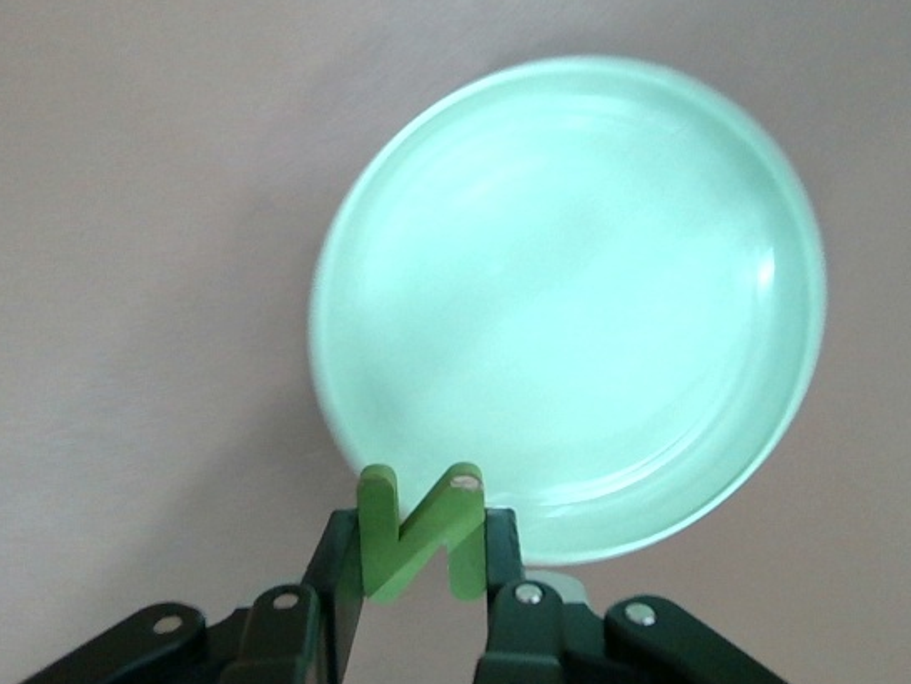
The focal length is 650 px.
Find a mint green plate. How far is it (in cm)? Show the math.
Location: (569, 287)
Opposite edges: (345, 205), (799, 401)
Size in pixels = sqrt((799 - 345)^2 + (401 - 205)^2) = 495 px
Real size ≈ 19.5 cm
Distance from the camera = focal length * real size / size in pixels = 650 * 19.5 / 495 = 25.6 cm
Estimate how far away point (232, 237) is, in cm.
25.5
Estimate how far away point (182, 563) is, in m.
0.28
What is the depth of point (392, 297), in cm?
25.8
